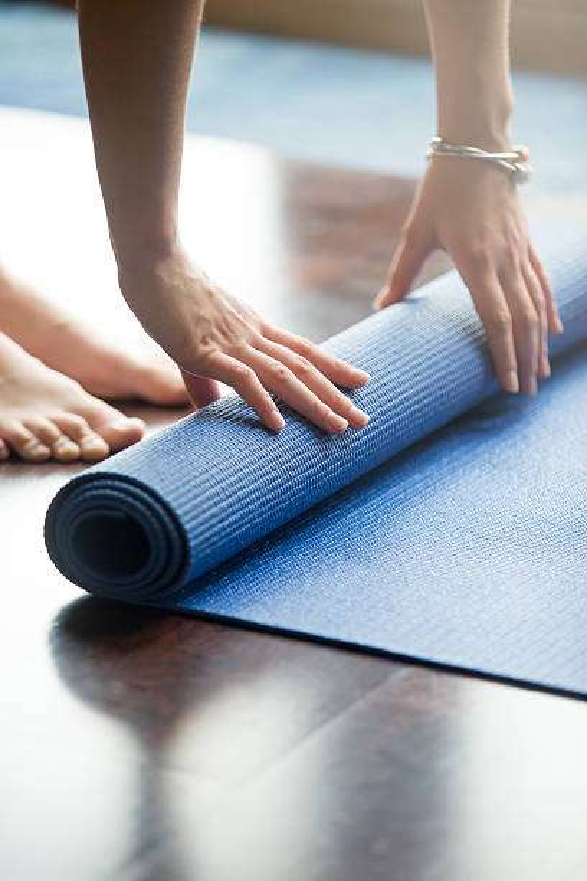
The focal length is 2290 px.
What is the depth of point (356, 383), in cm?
137.9
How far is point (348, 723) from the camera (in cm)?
115.4
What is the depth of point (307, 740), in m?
1.141
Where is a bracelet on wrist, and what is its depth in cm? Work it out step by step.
Location: (476, 153)
Edges: (430, 144), (531, 166)
Apparent size = sqrt((531 - 430)^2 + (166 - 144)^2) = 103 px
Real size: about 6.8 cm
Distance = focal length * real size / apparent size = 2290 * 6.8 / 103 = 151.2 cm
